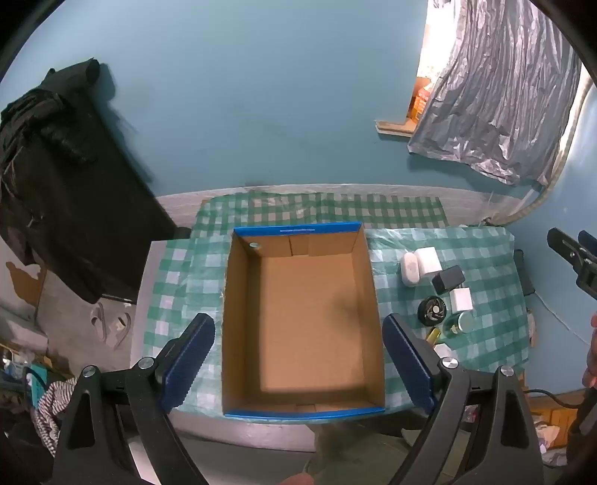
the green checked cloth at (x=172, y=283) depth = 462 mm
depth of the teal wall at (x=261, y=93) = 583 mm
the spot at (x=370, y=237) z-depth = 496 mm
depth diff the spot at (x=143, y=244) - the spot at (x=431, y=91) = 420 mm
nearer of the spot at (x=152, y=306) and the spot at (x=209, y=165) = the spot at (x=152, y=306)
the spot at (x=318, y=95) vs the spot at (x=201, y=260) nearer camera = the spot at (x=201, y=260)
distance the teal wall at (x=261, y=93) to the green checked cloth at (x=172, y=283) = 604 mm
range the spot at (x=201, y=260) to the spot at (x=318, y=95) = 589 mm
